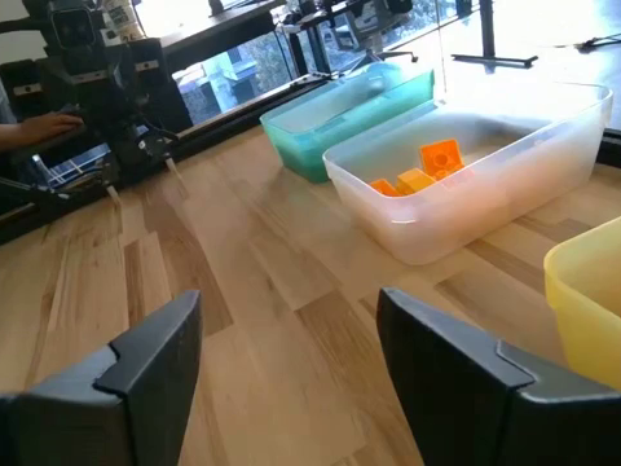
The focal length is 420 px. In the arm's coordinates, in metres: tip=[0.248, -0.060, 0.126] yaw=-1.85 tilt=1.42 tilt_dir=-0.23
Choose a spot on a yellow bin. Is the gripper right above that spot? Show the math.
Yellow bin: pixel (602, 266)
Where the gripper would land: below the image
Gap right in the image ≈ 0.135 m
Gap up in the image ≈ 0.084 m
Image right, in the arm's axes = (cos(yaw), sin(yaw)) = (cos(-1.85), sin(-1.85)) = (-0.276, -0.961)
Image up, in the arm's axes = (-sin(yaw), cos(yaw)) = (0.961, -0.276)
Move = gap right × image right + gap up × image up = 0.135 × (-0.276, -0.961) + 0.084 × (0.961, -0.276) = (0.043, -0.153) m
Target = tip + move = (0.248, -0.060) + (0.043, -0.153) = (0.291, -0.213) m
Distance to move = √(0.043² + (-0.153)²) = 0.159 m
Lined up (within 0.02 m)? 0.159 ≥ 0.02, so no
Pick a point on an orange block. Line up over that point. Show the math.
Orange block: pixel (441, 155)
Where the gripper would land: below the image
Gap right in the image ≈ 0.131 m
Gap up in the image ≈ 0.280 m
Image right, in the arm's axes = (cos(yaw), sin(yaw)) = (cos(-1.85), sin(-1.85)) = (-0.276, -0.961)
Image up, in the arm's axes = (-sin(yaw), cos(yaw)) = (0.961, -0.276)
Move = gap right × image right + gap up × image up = 0.131 × (-0.276, -0.961) + 0.280 × (0.961, -0.276) = (0.233, -0.203) m
Target = tip + move = (0.248, -0.060) + (0.233, -0.203) = (0.481, -0.263) m
Distance to move = √(0.233² + (-0.203)²) = 0.309 m
Lined up already (within 0.02 m)? 0.309 ≥ 0.02, so no
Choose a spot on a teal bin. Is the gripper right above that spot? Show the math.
Teal bin: pixel (343, 118)
Where the gripper would land: below the image
Gap right in the image ≈ 0.065 m
Gap up in the image ≈ 0.375 m
Image right, in the arm's axes = (cos(yaw), sin(yaw)) = (cos(-1.85), sin(-1.85)) = (-0.276, -0.961)
Image up, in the arm's axes = (-sin(yaw), cos(yaw)) = (0.961, -0.276)
Move = gap right × image right + gap up × image up = 0.065 × (-0.276, -0.961) + 0.375 × (0.961, -0.276) = (0.342, -0.166) m
Target = tip + move = (0.248, -0.060) + (0.342, -0.166) = (0.590, -0.226) m
Distance to move = √(0.342² + (-0.166)²) = 0.380 m
Lined up (within 0.02 m)? 0.380 ≥ 0.02, so no
